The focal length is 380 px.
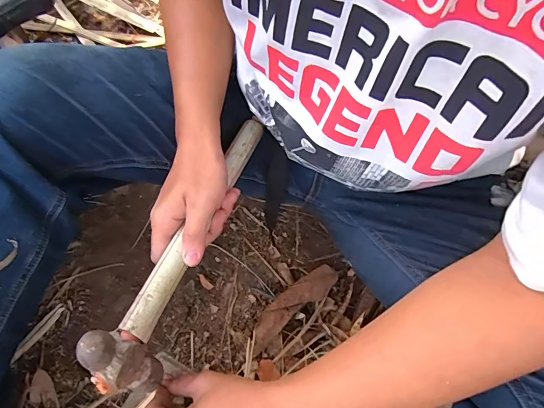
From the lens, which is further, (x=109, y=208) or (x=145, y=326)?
(x=109, y=208)

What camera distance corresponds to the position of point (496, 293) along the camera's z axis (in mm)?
274

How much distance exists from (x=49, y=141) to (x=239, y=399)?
0.282 m

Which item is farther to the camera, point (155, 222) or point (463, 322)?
point (155, 222)

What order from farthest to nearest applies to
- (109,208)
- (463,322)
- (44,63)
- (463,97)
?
1. (109,208)
2. (44,63)
3. (463,322)
4. (463,97)

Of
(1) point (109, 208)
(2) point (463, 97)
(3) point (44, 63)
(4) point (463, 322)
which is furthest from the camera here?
(1) point (109, 208)

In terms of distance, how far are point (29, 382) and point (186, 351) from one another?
0.601 feet

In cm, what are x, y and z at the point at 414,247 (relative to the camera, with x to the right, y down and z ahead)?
(14.0, 4.4, 42.1)

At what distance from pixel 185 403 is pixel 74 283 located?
24.8 centimetres

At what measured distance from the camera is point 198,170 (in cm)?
33.3

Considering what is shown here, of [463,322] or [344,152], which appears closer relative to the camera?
[463,322]

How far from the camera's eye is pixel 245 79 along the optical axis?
391 mm

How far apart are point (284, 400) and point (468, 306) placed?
14.6 cm

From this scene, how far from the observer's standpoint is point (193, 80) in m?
0.357

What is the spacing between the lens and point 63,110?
1.087 ft

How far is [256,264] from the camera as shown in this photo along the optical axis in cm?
54.6

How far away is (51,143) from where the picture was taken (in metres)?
0.332

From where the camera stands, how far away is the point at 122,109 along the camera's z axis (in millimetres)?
366

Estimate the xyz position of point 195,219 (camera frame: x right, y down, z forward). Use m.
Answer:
(-0.068, 0.013, 0.324)

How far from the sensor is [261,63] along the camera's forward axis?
33.8 cm

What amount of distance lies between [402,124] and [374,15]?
0.080 meters

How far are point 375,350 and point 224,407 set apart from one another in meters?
0.124

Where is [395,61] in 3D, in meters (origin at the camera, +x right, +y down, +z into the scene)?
(0.073, -0.088, 0.246)
